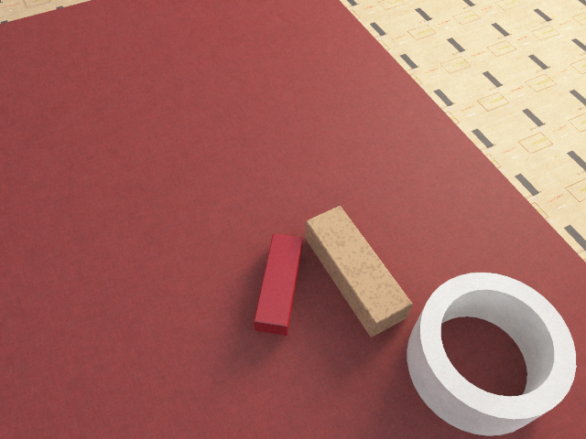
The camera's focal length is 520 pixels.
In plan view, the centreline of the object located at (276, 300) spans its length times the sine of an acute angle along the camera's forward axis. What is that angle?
Around 81 degrees
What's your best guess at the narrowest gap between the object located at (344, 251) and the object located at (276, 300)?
Around 0.008 m
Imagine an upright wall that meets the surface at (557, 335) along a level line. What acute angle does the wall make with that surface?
Around 89 degrees
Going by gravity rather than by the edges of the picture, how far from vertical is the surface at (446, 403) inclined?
Around 0 degrees
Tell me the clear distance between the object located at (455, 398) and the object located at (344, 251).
Around 0.009 m
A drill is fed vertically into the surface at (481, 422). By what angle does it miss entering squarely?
Around 90 degrees
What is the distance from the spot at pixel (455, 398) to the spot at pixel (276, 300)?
Around 0.145 m
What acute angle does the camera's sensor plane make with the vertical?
Around 56 degrees
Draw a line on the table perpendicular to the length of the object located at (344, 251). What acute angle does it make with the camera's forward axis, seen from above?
Around 61 degrees
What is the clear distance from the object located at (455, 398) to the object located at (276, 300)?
Around 0.093 m
